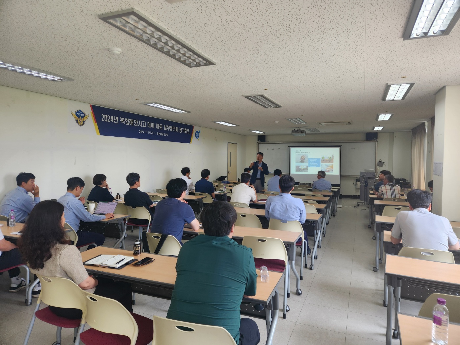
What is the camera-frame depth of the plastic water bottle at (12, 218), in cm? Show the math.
Edges: (11, 209), (11, 226)
Real size across the line of sight ≈ 22.2 cm
Size in pixels = 226 − 209 = 17 px
Focal length ≈ 280 px
Distance = focal length × real size ÷ size in pixels = 280 × 22.2 ÷ 17 = 365.6 cm
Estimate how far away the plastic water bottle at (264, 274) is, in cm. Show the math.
Edges: (263, 265), (265, 282)
Real size across the line of sight ≈ 12.2 cm
Size in pixels = √((265 − 263)² + (282 − 265)²) = 17 px
Distance = focal length × real size ÷ size in pixels = 280 × 12.2 ÷ 17 = 200.9 cm
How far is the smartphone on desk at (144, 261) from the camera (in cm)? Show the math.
Edges: (134, 266), (153, 258)
Real size across the line of sight ≈ 16.5 cm
Size in pixels = √((153 − 134)² + (266 − 258)²) = 21 px
Distance = focal length × real size ÷ size in pixels = 280 × 16.5 ÷ 21 = 220.0 cm
